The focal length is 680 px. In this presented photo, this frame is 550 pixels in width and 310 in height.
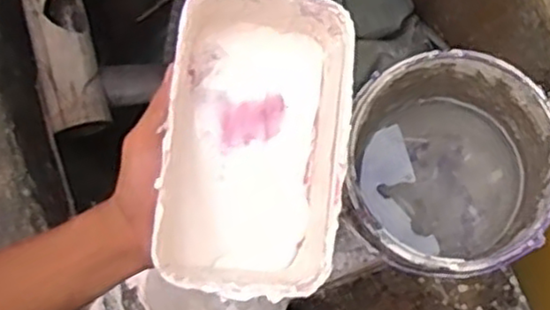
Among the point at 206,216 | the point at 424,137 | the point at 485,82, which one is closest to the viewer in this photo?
the point at 206,216

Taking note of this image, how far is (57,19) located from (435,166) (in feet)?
1.89

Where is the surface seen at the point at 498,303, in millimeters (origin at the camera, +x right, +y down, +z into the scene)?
(478, 317, 1426)

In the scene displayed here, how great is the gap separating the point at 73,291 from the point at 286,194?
15.7 cm

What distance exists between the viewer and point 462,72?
612 mm

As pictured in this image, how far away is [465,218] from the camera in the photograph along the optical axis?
71.9cm

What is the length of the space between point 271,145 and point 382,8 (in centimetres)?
74.9

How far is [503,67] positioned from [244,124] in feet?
0.79

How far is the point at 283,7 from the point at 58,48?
55.6cm

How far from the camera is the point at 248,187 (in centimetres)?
49.4

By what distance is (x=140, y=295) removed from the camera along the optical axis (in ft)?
2.48

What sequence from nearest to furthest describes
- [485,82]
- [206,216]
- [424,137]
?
[206,216] → [485,82] → [424,137]

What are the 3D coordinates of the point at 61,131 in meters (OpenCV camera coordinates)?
(-0.275, -0.031, 0.927)

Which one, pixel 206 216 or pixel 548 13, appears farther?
pixel 548 13

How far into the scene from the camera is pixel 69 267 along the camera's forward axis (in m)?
0.47

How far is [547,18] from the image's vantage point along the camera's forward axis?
2.562 ft

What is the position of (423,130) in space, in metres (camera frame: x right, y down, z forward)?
(0.166, -0.027, 0.748)

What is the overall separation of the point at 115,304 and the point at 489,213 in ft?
1.36

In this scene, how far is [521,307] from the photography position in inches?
56.16

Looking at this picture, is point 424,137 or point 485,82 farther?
point 424,137

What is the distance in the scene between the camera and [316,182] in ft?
1.65

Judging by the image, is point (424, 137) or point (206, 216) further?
point (424, 137)

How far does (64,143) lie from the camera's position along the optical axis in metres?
0.93
